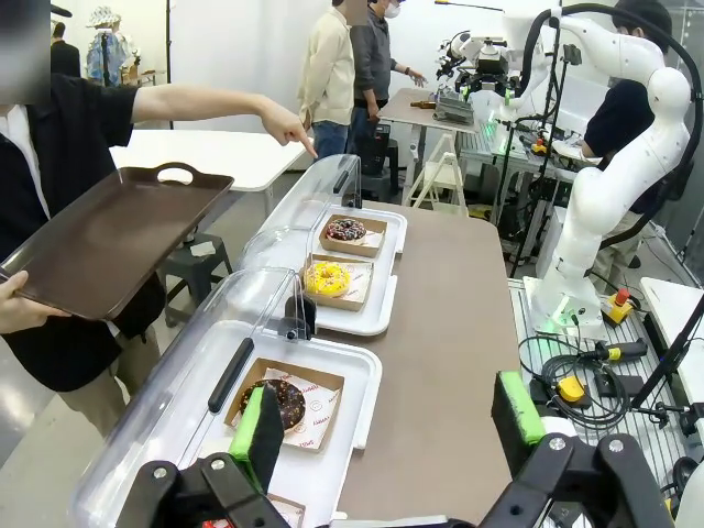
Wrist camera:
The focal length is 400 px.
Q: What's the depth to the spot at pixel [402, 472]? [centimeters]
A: 49.4 cm
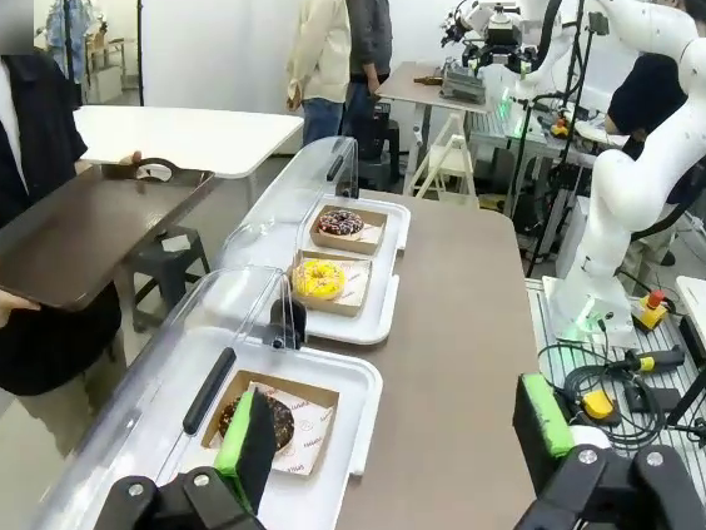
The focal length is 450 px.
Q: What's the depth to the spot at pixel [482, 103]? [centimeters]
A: 215.4 cm
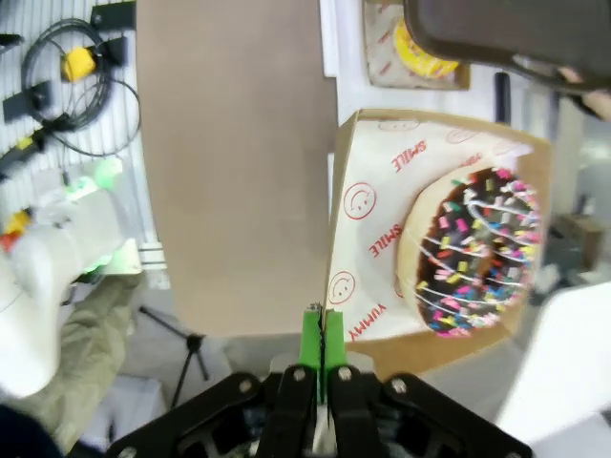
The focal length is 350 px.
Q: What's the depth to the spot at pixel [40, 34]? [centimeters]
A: 44.0 cm
